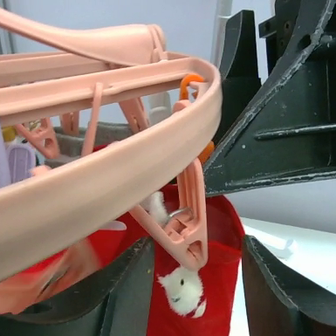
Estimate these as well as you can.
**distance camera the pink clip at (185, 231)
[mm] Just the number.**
148

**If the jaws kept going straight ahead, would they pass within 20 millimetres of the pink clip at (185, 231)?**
Yes.

